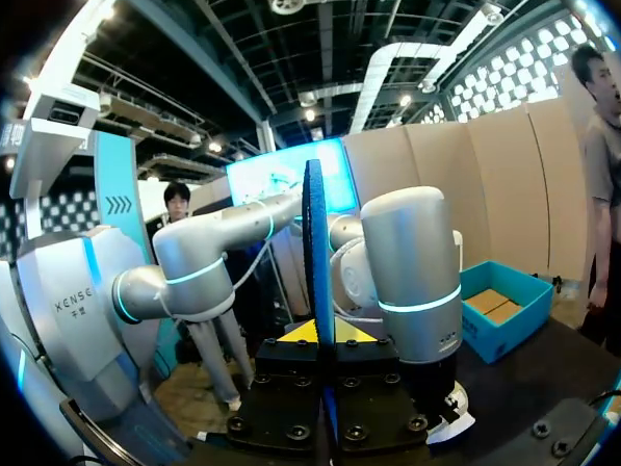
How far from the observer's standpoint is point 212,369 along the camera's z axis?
3.795 ft

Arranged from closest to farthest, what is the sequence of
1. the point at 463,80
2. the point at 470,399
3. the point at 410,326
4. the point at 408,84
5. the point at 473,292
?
1. the point at 410,326
2. the point at 470,399
3. the point at 473,292
4. the point at 463,80
5. the point at 408,84

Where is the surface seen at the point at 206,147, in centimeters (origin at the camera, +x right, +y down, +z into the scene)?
(-305.2, -247.9, 551.2)

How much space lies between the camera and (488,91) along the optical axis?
9.374 feet

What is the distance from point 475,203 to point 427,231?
2361mm

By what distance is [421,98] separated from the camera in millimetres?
4843

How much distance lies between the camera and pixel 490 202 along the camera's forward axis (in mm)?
1764

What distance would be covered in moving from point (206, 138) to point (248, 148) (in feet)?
4.473

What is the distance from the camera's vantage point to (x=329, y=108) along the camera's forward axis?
5540mm

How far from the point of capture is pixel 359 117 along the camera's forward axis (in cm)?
560.6

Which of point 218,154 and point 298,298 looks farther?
point 218,154

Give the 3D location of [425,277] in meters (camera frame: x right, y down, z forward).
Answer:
(0.105, 0.040, 0.177)

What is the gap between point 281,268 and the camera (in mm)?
2286

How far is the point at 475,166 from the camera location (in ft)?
5.832

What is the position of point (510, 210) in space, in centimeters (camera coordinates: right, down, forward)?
(203.7, -25.0, 154.6)

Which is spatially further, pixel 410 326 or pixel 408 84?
pixel 408 84

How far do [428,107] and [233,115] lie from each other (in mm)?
5712

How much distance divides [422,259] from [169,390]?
8.284ft

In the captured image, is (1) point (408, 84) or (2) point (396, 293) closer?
(2) point (396, 293)

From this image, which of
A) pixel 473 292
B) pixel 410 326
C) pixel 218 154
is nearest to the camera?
pixel 410 326

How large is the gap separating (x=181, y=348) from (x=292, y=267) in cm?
174.4

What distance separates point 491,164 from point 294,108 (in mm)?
5370

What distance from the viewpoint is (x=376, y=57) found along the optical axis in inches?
125.65
